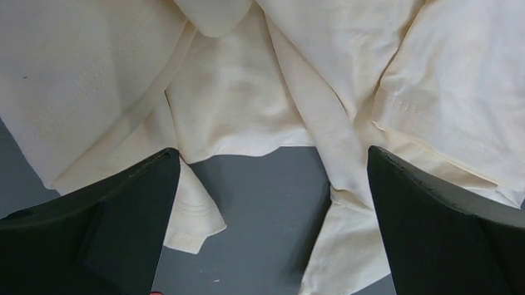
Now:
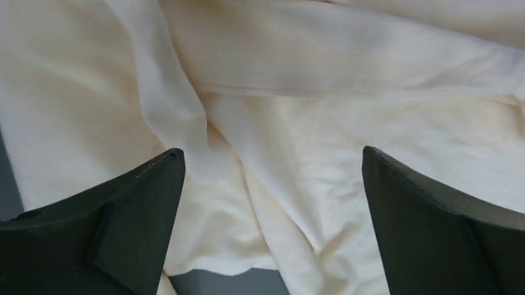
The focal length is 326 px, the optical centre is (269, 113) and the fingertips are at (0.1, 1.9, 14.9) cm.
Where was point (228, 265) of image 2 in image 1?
[255, 144]
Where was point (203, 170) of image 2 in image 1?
[214, 19]
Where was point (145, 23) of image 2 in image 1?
out of view
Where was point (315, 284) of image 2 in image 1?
[356, 151]
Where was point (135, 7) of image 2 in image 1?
out of view
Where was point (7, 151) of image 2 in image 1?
out of view
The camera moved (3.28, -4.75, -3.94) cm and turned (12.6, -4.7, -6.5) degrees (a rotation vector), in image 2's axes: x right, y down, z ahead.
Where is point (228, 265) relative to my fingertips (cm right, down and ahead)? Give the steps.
In image 1: (255, 144)
Lens distortion: small
Without the rotation = (255, 144) rotated by (-12.6, 4.7, 6.5) degrees = (274, 219)
Parallax in x = 274 − 228 = 46 px
Pixels from centre = 274 − 269 = 5 px
Depth = (focal length × move right − pixels from centre × move ahead) / parallax = (326 × 3.28 − 5 × (-3.94)) / 46 = (1069.28 − (-19.7)) / 46 = 1088.98 / 46 = 23.7 cm
Right of the camera = (x − centre x) × depth / focal length = (228 − 269) × 23.7 / 326 = -3.0 cm
Down from the camera = (y − centre y) × depth / focal length = (265 − 113) × 23.7 / 326 = 11.1 cm
Offset = (right, down, depth) − fingertips = (-3.0, 11.1, 23.7) − (0.1, 1.9, 14.9) = (-3.1, 9.2, 8.8) cm
Would closing now pinch that exact spot? no
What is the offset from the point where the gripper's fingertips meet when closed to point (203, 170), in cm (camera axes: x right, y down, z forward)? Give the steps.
In image 1: (214, 19)
Lens distortion: small
Without the rotation = (214, 19) rotated by (-12.6, 4.7, 6.5) degrees = (249, 90)
Parallax in y = 90 − 170 = -80 px
Pixels from centre = 90 − 113 = -23 px
Depth = (focal length × move down − pixels from centre × move ahead) / parallax = (326 × (-4.75) − (-23) × (-3.94)) / (-80) = (-1548.5 − 90.62) / (-80) = -1639.12 / (-80) = 20.5 cm
Right of the camera = (x − centre x) × depth / focal length = (203 − 269) × 20.5 / 326 = -4.2 cm
Down from the camera = (y − centre y) × depth / focal length = (170 − 113) × 20.5 / 326 = 3.6 cm
Offset = (right, down, depth) − fingertips = (-4.2, 3.6, 20.5) − (0.1, 1.9, 14.9) = (-4.3, 1.7, 5.6) cm
Would closing now pinch that exact spot? no
